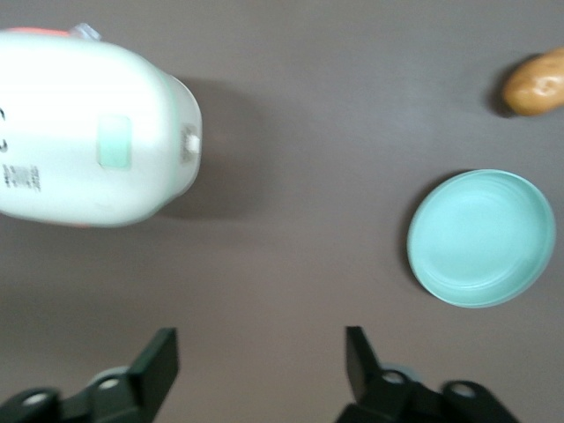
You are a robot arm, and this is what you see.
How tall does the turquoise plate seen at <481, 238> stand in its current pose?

About 2.1 centimetres.

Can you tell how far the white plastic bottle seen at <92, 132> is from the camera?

About 27.8 centimetres.

